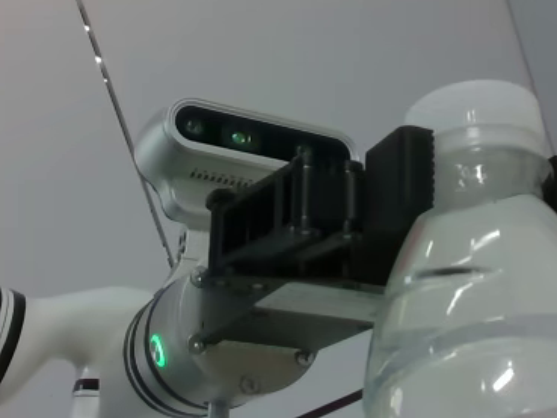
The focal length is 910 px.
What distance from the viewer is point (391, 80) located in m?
0.852

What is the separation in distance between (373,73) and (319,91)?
0.182 feet

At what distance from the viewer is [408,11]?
2.821 ft

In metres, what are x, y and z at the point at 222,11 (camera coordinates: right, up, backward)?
(-0.049, 0.174, -0.819)

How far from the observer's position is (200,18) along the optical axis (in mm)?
814

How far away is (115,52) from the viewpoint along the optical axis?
2.614 ft

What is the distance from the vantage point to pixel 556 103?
85.6cm

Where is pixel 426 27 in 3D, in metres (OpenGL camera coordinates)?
(0.138, 0.169, -0.863)

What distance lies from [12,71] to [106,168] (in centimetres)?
10.8

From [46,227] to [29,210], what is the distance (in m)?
0.019

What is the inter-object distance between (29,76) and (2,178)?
8.9cm

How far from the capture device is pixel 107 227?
30.86 inches

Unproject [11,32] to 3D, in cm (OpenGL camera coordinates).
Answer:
(-22.0, 14.5, -77.5)

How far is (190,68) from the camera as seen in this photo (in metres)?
0.809

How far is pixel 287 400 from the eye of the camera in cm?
81.4

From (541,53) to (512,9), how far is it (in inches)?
2.24

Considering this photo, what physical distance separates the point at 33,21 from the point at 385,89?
0.313 m

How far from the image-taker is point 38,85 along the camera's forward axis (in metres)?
0.778
